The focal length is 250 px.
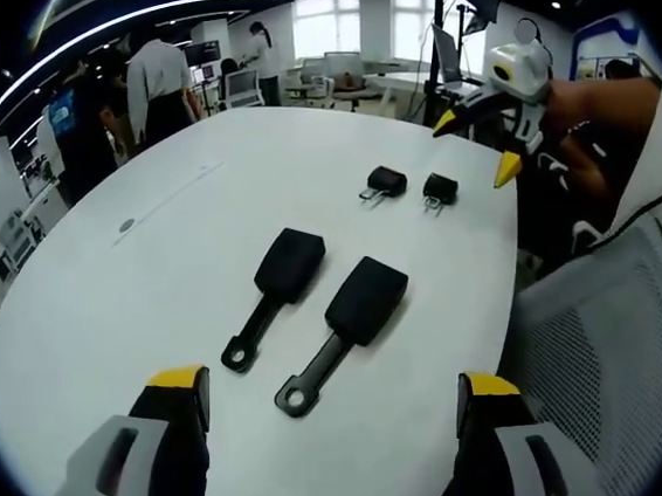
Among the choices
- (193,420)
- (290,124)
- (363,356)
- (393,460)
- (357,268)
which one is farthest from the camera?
(290,124)

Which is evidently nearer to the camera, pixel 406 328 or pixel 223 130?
pixel 406 328

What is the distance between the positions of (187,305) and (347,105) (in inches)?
121.13

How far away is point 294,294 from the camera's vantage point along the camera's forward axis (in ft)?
0.736

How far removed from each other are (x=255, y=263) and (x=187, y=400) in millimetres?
206

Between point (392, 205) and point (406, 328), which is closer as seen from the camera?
point (406, 328)

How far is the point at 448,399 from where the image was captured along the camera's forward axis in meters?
0.157

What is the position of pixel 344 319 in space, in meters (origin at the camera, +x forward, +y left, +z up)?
(0.192, -0.011, -0.057)

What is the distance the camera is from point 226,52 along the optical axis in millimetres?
2682

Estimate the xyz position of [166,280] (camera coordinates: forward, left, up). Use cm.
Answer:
(25.2, 20.0, -3.8)

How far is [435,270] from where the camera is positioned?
0.822 ft

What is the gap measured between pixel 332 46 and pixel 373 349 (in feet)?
17.081

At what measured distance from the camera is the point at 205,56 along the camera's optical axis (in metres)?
2.290

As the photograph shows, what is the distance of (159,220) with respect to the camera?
0.340m

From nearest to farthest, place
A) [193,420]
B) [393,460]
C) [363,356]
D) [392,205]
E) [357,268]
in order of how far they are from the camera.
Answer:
[193,420] → [393,460] → [363,356] → [357,268] → [392,205]

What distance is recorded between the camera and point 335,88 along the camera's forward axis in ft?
8.607

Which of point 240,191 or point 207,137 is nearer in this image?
point 240,191

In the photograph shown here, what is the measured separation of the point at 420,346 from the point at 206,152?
597 mm

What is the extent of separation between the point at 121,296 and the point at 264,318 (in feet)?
0.709

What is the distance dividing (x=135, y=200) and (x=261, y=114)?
51.4 centimetres

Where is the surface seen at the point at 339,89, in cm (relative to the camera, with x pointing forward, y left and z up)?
(265.4, -11.2, 199.0)

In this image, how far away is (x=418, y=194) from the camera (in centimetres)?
35.0

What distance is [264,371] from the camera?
0.599 ft
